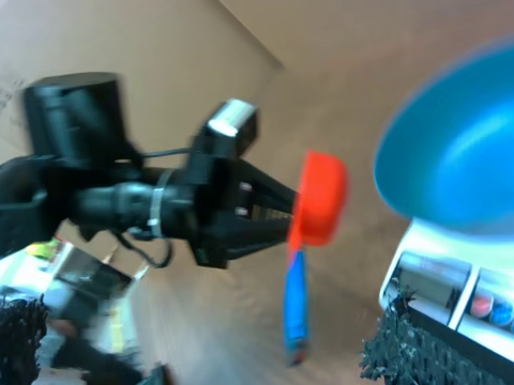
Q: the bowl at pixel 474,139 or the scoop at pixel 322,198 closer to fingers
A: the scoop
